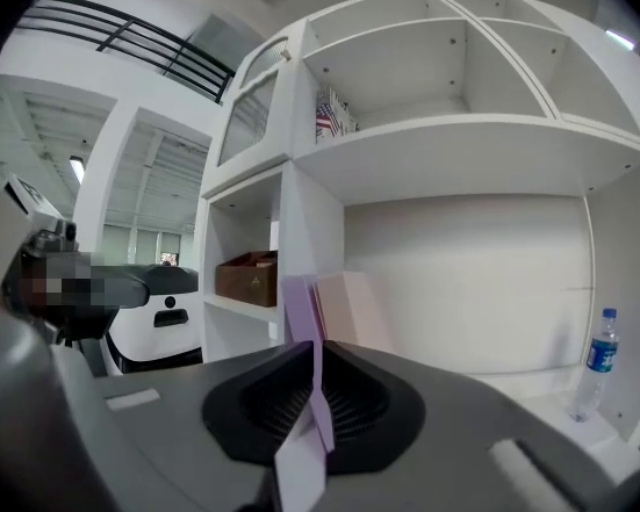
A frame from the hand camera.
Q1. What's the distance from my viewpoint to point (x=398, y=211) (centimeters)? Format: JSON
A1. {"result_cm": 43}

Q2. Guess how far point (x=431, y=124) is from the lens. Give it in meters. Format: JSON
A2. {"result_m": 0.16}

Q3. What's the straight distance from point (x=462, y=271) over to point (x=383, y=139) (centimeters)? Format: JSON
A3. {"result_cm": 35}

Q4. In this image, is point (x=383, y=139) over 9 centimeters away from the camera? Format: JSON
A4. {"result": true}

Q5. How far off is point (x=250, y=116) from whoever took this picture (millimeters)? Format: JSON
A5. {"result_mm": 334}

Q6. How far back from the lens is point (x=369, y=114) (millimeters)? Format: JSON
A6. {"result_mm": 452}

